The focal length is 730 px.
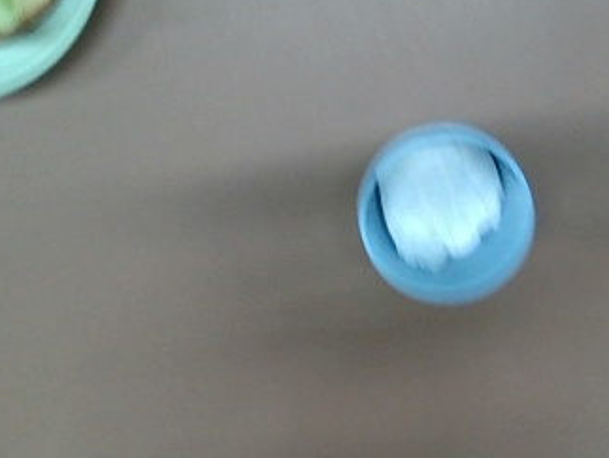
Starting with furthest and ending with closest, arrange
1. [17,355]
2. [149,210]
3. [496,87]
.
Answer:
[17,355] → [149,210] → [496,87]

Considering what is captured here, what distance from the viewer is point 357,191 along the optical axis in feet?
1.416

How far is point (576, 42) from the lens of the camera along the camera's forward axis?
392 mm

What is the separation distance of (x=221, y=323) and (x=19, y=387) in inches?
5.71

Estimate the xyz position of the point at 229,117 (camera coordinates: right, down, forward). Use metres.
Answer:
(-0.043, -0.064, 0.430)

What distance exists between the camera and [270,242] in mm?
447

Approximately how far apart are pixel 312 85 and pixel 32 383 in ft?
0.879

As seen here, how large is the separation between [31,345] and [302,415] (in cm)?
18.0

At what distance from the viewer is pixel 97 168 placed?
44.9cm

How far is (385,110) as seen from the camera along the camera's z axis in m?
0.416

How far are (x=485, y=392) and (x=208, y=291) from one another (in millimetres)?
186

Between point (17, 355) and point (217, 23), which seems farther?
point (17, 355)

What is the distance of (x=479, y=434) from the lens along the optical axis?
0.463m

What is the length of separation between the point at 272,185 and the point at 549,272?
174mm

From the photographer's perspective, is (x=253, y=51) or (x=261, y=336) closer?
(x=253, y=51)

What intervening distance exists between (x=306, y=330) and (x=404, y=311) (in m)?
0.063

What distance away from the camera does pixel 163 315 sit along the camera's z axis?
46.9 cm

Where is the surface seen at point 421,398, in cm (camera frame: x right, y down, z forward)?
(7.5, 10.9, 46.2)

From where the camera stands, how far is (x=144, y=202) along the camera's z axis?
1.478 feet

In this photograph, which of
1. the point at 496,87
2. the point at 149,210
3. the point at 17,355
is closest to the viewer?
the point at 496,87

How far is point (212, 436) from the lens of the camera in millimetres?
488

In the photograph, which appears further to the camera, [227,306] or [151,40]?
[227,306]

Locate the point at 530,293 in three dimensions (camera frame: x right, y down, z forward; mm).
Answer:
(138, 39, 434)
